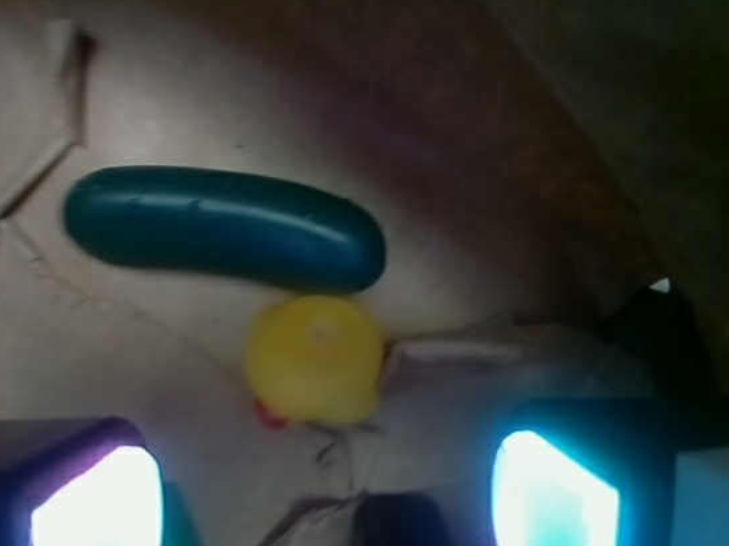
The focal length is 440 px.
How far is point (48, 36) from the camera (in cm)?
10.4
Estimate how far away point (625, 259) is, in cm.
10.8
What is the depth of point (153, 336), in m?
0.117
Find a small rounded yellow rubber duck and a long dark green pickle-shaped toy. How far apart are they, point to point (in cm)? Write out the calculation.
Small rounded yellow rubber duck: pixel (316, 361), depth ~ 9.5 cm
Long dark green pickle-shaped toy: pixel (224, 227), depth ~ 9.2 cm
Difference in the image plane ~ 3.4 cm
Depth difference = 9.5 - 9.2 = 0.3 cm
Straight-line distance = sqrt(difference in the image plane**2 + depth difference**2) = sqrt(3.4**2 + 0.3**2) = 3.4 cm
